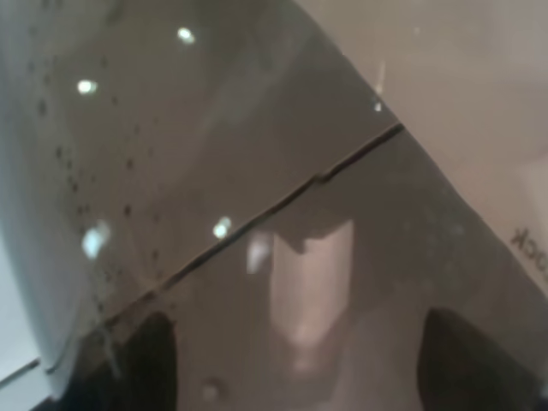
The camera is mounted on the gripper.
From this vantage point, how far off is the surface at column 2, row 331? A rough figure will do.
About 37 centimetres.
